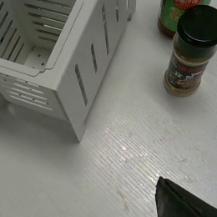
Which of the rack seen at (90, 69) and the point at (78, 2) is at the greater distance from the camera?

the rack seen at (90, 69)

Which sits further from the lens, the point at (205, 78) or the point at (38, 11)?

the point at (205, 78)

Is the point at (57, 94) more in the foreground than the point at (31, 18)? Return a boolean.

true

Would you say the point at (15, 45) sits under 20 cm away from the camera? Return a boolean.

false

Give me the depth of the point at (116, 68).

roughly 39.8 cm

